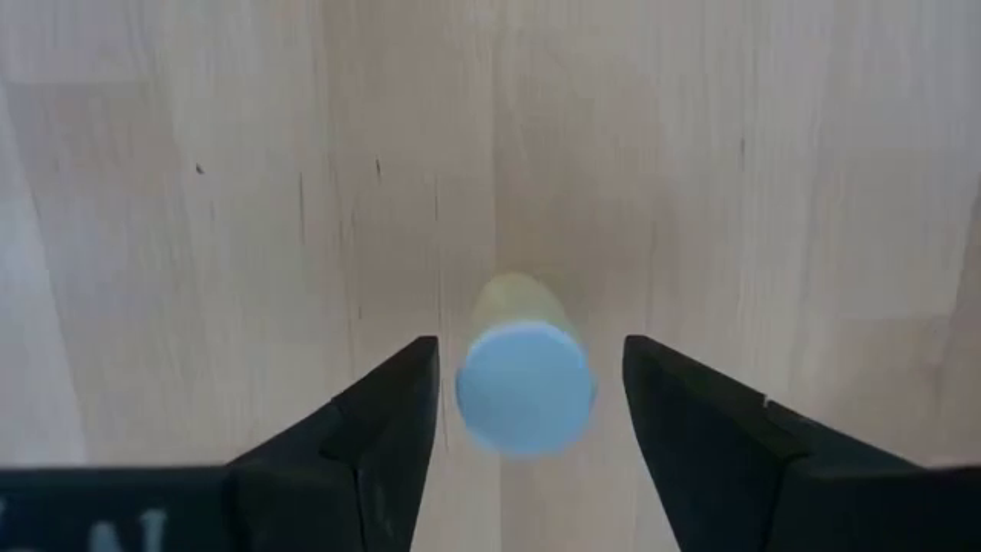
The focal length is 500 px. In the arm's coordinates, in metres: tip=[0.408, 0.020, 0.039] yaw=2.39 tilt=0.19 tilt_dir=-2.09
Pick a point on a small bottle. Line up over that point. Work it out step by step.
Small bottle: at (523, 376)
Going straight down, the gripper lands at: (536, 360)
Gap right in the image ≈ -0.003 m
Gap up in the image ≈ 0.000 m
Image right, in the arm's axes = (cos(yaw), sin(yaw)) = (cos(2.39), sin(2.39)) = (-0.731, 0.683)
Image up, in the arm's axes = (-sin(yaw), cos(yaw)) = (-0.683, -0.731)
Move = gap right · image right + gap up · image up = -0.003 · (-0.731, 0.683) + 0.000 · (-0.683, -0.731) = (0.002, -0.002) m
New position = tip + move = (0.408, 0.020) + (0.002, -0.002) = (0.410, 0.018) m
Distance to move = √(0.002² + (-0.002)²) = 0.003 m
Lined up already (within 0.02 m)? 0.003 < 0.02, so yes
